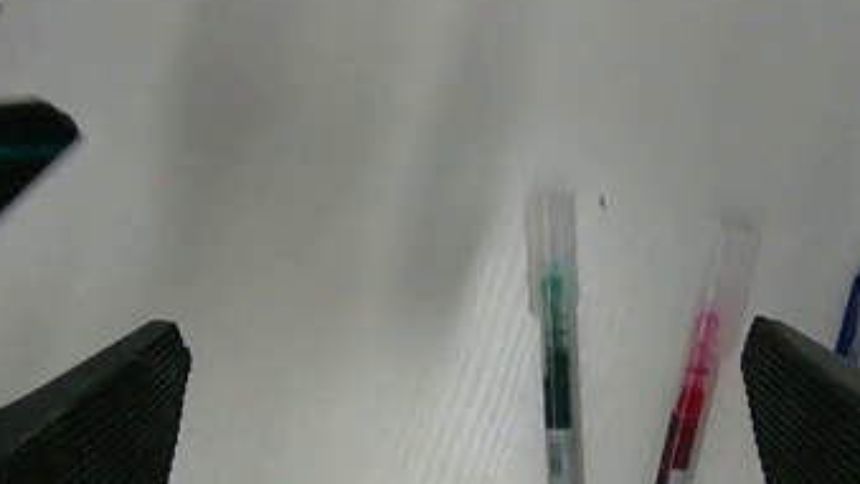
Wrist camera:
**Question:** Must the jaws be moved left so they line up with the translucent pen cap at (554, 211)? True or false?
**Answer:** False

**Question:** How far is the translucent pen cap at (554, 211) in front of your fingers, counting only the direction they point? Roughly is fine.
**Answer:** About 15 centimeters

